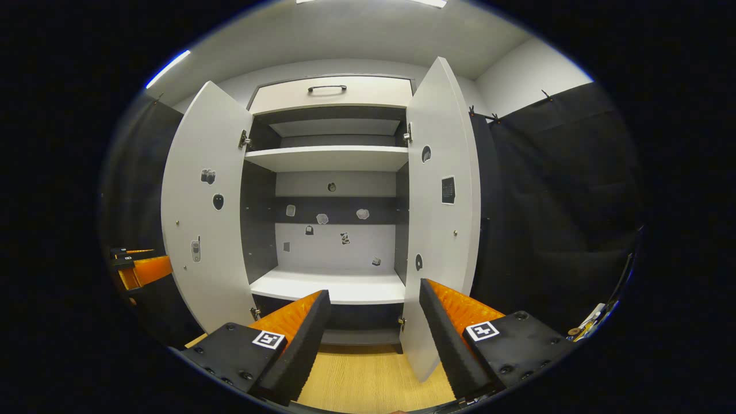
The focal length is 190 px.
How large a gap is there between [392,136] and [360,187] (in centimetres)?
20.5

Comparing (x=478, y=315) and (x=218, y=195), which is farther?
(x=218, y=195)

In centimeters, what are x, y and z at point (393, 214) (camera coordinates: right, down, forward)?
(7.2, 0.9, 54.5)

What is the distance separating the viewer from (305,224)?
0.515 m

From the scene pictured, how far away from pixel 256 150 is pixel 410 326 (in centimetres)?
55.8

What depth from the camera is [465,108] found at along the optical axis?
14.0 centimetres

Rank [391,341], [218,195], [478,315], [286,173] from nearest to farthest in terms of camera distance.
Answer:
1. [478,315]
2. [218,195]
3. [391,341]
4. [286,173]

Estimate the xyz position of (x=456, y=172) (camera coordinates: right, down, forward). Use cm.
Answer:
(8.7, -4.5, 16.5)

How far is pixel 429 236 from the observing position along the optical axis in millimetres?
238

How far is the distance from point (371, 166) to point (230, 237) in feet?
1.236

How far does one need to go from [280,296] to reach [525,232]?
876 millimetres

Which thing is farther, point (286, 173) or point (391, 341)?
point (286, 173)

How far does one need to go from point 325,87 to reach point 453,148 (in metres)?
0.317

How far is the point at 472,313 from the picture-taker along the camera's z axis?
2.91 inches

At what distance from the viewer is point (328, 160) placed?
15.42 inches

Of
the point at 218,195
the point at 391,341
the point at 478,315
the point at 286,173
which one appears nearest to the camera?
the point at 478,315

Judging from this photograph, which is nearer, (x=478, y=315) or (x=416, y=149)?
(x=478, y=315)

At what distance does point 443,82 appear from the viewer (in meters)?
0.156

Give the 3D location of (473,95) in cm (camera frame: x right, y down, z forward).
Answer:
(70.4, -89.3, 84.8)

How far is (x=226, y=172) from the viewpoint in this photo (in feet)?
0.855

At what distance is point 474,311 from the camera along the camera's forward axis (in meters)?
0.075

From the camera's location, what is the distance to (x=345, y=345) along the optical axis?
0.371 metres

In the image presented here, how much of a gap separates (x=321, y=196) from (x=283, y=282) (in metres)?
0.289
